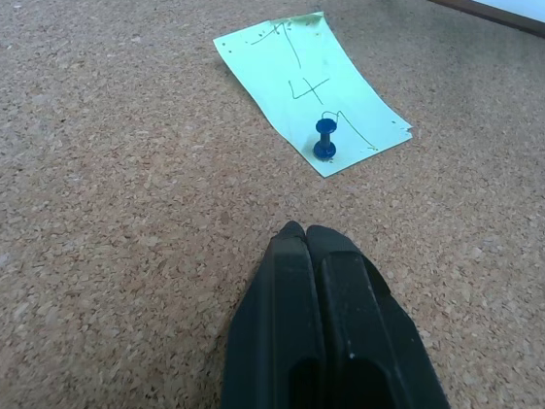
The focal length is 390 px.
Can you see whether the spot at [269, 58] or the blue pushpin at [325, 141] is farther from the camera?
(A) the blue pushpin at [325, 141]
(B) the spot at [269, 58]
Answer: B
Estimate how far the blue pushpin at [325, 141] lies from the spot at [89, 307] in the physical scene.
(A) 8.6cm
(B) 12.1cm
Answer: A
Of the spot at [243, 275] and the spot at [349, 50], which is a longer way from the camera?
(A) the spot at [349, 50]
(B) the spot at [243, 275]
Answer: A
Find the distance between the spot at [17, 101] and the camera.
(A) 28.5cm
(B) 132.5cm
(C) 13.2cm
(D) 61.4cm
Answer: C
